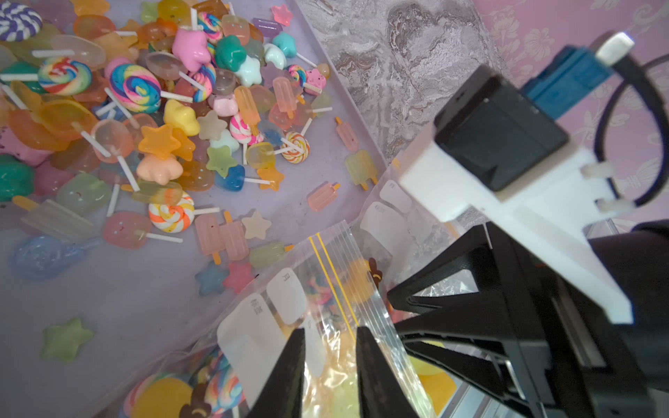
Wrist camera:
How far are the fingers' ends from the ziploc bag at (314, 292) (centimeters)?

5.1

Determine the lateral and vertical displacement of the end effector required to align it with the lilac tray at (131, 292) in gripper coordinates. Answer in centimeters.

12.7 to the left / 2.4 down

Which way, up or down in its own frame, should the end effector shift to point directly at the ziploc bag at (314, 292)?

down

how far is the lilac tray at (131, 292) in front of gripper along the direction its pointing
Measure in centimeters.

4.6

